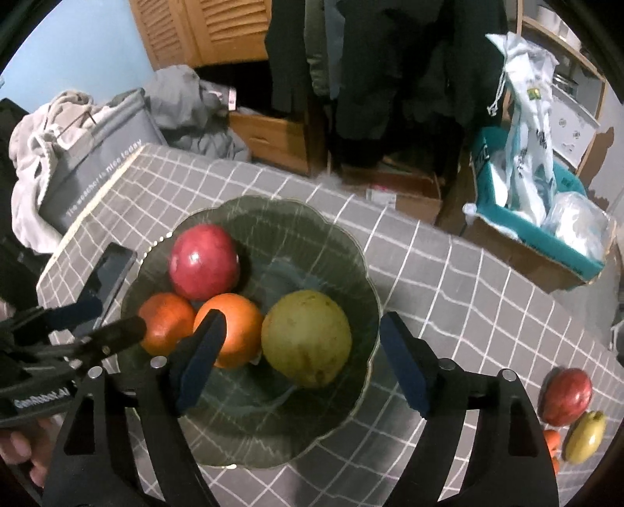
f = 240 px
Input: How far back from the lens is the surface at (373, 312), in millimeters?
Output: 168
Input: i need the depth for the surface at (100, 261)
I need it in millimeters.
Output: 277
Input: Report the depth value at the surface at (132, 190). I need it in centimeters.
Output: 34.7
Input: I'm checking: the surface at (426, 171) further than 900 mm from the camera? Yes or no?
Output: no
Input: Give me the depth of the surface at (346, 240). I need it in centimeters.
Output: 19.4
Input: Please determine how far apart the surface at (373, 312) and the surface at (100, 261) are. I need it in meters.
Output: 0.382
